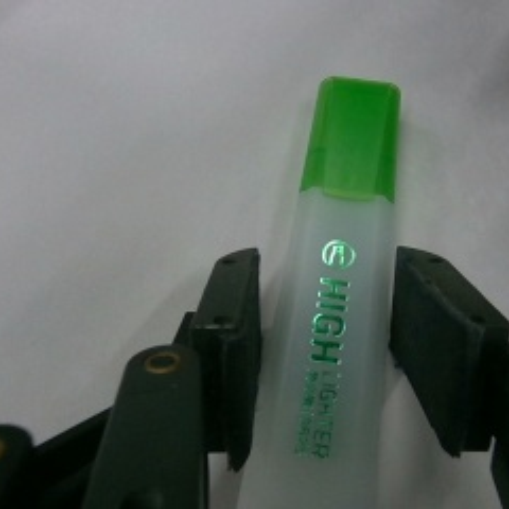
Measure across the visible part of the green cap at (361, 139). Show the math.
Physical size ≈ 2.3 cm
Edge pixels: (311, 136), (396, 142)
Size in the image = √((396 − 311)² + (142 − 136)²) = 85 px
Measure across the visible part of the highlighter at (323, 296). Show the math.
Physical size ≈ 2.2 cm
Edge pixels: (280, 291), (389, 305)
Size in the image = √((389 − 280)² + (305 − 291)²) = 110 px
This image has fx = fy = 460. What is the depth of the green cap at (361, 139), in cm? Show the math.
Depth = focal length × physical size ÷ size in the image = 460 × 2.3 ÷ 85 = 12.4 cm
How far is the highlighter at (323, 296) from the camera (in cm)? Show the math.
Depth = focal length × physical size ÷ size in the image = 460 × 2.2 ÷ 110 = 9.2 cm
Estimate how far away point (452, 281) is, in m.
0.080
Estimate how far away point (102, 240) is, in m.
0.126
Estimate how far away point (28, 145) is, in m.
0.141
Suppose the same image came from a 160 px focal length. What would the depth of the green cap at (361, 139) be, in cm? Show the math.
Depth = focal length × physical size ÷ size in the image = 160 × 2.3 ÷ 85 = 4.3 cm
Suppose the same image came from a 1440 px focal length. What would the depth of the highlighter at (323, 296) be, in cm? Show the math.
Depth = focal length × physical size ÷ size in the image = 1440 × 2.2 ÷ 110 = 28.8 cm
